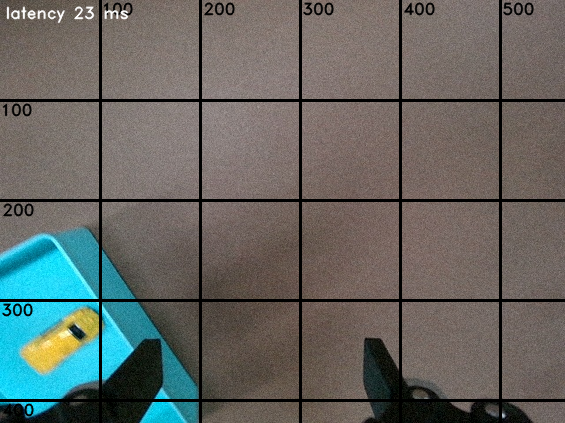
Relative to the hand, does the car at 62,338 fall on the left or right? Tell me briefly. Looks like left.
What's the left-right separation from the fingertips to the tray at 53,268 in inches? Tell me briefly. 12.2 in left, more or less.
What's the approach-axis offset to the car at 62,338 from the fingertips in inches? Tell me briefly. Approximately 11.0 in.
